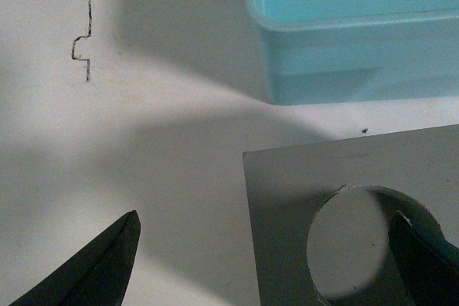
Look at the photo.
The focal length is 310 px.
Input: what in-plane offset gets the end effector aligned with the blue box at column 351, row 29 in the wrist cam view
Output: Right by 0.035 meters, up by 0.051 meters.
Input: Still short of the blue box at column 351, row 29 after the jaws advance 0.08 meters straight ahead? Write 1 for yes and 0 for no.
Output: 0
